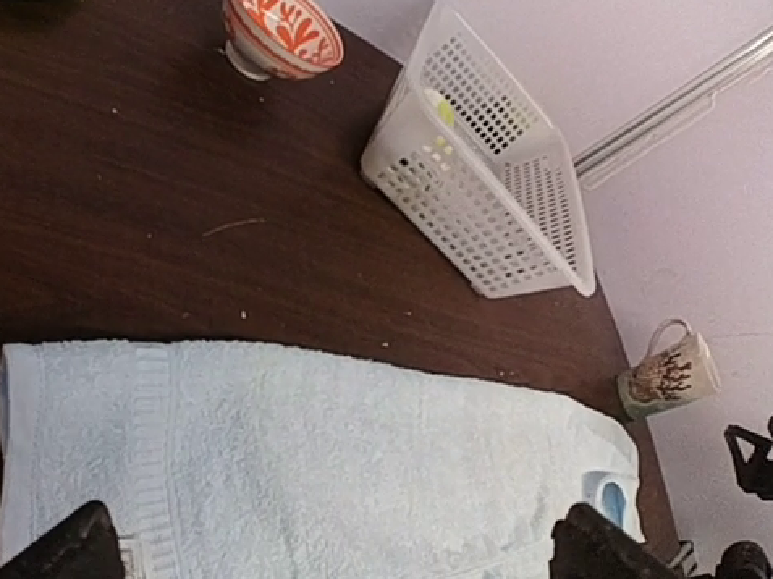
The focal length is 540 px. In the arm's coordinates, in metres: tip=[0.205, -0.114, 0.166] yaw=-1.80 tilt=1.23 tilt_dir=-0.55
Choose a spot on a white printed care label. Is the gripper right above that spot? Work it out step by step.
White printed care label: at (133, 562)
Spot straight below the gripper: (86, 565)
Offset right in the picture ≈ -0.031 m, after correcting for the viewing angle (in raw pixels, the point is right of the landing spot)
Offset up in the picture ≈ -0.008 m
Picture right, in the arm's axes = (cos(yaw), sin(yaw)) = (cos(-1.80), sin(-1.80)) = (-0.227, -0.974)
Picture up, in the arm's axes = (-sin(yaw), cos(yaw)) = (0.974, -0.227)
Move = offset right * picture right + offset up * picture up = -0.031 * (-0.227, -0.974) + (-0.008) * (0.974, -0.227) = (-0.001, 0.032) m
New position = tip + move = (0.205, -0.114) + (-0.001, 0.032) = (0.204, -0.082) m
Distance to move = sqrt((-0.001)^2 + 0.032^2) = 0.032 m
Lined up (within 0.02 m)? 0.032 >= 0.02, so no
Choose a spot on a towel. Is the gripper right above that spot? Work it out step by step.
Towel: at (291, 489)
Spot straight below the gripper: (86, 565)
Offset right in the picture ≈ 0.101 m
Offset up in the picture ≈ 0.057 m
Picture right, in the arm's axes = (cos(yaw), sin(yaw)) = (cos(-1.80), sin(-1.80)) = (-0.227, -0.974)
Picture up, in the arm's axes = (-sin(yaw), cos(yaw)) = (0.974, -0.227)
Move = offset right * picture right + offset up * picture up = 0.101 * (-0.227, -0.974) + 0.057 * (0.974, -0.227) = (0.033, -0.111) m
New position = tip + move = (0.205, -0.114) + (0.033, -0.111) = (0.238, -0.225) m
Distance to move = sqrt(0.033^2 + (-0.111)^2) = 0.116 m
Lined up (within 0.02 m)? 0.116 >= 0.02, so no
